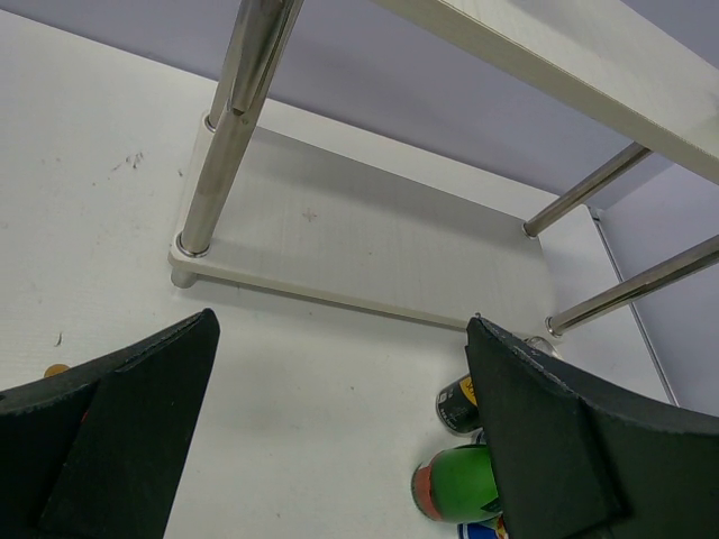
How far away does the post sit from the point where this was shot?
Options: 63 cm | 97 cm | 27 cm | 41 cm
27 cm
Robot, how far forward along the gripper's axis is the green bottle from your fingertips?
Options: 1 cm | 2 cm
2 cm
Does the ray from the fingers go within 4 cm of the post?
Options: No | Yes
No
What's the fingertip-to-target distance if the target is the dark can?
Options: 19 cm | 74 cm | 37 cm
37 cm
